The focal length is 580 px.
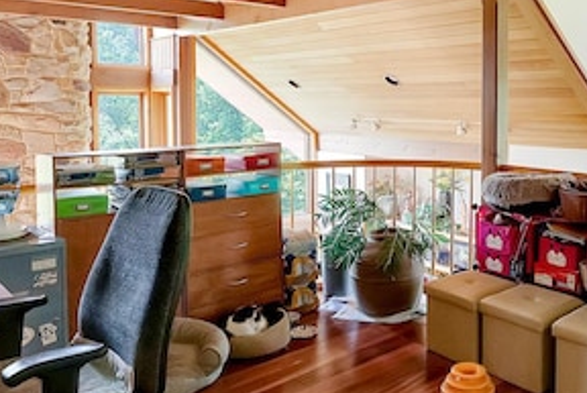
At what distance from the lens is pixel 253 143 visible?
3.84 meters

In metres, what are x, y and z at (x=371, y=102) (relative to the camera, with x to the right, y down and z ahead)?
(0.93, -1.09, 6.62)

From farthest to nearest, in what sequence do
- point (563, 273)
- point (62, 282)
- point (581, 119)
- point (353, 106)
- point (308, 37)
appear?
point (353, 106) > point (308, 37) > point (581, 119) > point (62, 282) > point (563, 273)

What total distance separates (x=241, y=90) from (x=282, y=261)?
463 cm

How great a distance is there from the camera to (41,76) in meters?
5.39

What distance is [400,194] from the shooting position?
5038 millimetres

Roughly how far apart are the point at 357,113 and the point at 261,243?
3.75 metres

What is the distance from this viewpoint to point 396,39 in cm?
488

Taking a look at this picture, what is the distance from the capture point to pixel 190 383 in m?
2.18

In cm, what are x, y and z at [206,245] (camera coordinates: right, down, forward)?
(-45, 26, 359)

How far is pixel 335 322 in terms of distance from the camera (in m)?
3.67

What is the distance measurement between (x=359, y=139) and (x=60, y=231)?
4.83 metres

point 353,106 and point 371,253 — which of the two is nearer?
point 371,253

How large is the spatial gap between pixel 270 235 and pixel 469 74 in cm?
237

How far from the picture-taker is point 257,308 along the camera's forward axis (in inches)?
138

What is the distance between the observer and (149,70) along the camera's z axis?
6.15 m

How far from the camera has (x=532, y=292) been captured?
2.80 m

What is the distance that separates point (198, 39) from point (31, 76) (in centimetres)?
196

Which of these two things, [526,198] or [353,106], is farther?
[353,106]

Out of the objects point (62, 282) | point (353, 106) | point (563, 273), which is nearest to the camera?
point (563, 273)

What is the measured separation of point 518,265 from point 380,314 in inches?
39.1

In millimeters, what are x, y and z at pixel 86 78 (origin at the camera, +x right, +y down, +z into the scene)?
(-1776, -1094, 5663)

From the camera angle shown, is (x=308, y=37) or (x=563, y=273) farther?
(x=308, y=37)
